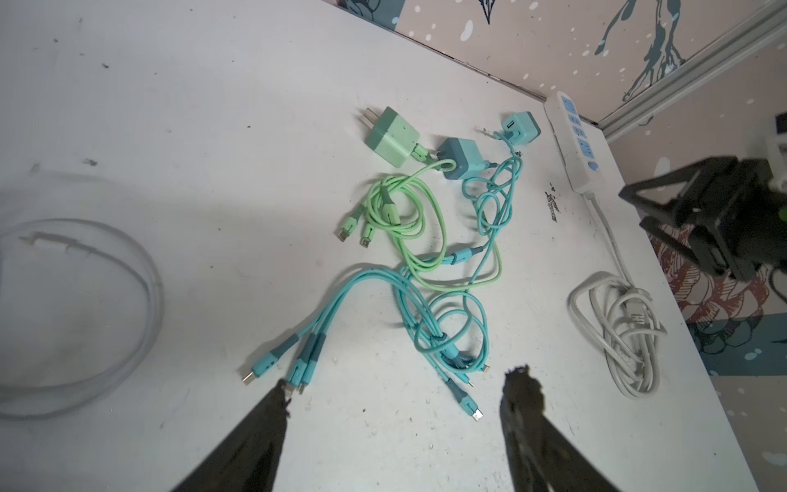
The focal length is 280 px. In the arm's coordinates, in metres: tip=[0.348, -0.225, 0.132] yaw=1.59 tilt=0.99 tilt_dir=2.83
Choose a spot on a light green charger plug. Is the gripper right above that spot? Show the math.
Light green charger plug: pixel (392, 139)
Spot straight below the gripper: (310, 391)
Error right in the picture ≈ 0.048 m
Error up in the picture ≈ 0.209 m
Picture right, in the arm's axes = (cos(yaw), sin(yaw)) = (cos(1.59), sin(1.59)) = (-0.019, 1.000)
Picture up, in the arm's axes = (-sin(yaw), cos(yaw)) = (-1.000, -0.019)
Move = error right × picture right + error up × picture up = 0.048 × (-0.019, 1.000) + 0.209 × (-1.000, -0.019) = (-0.210, 0.044) m
Target = tip + move = (0.348, -0.225) + (-0.210, 0.044) = (0.138, -0.181) m
Distance to move = √((-0.210)² + 0.044²) = 0.215 m
Lined up (within 0.02 m)? 0.215 ≥ 0.02, so no
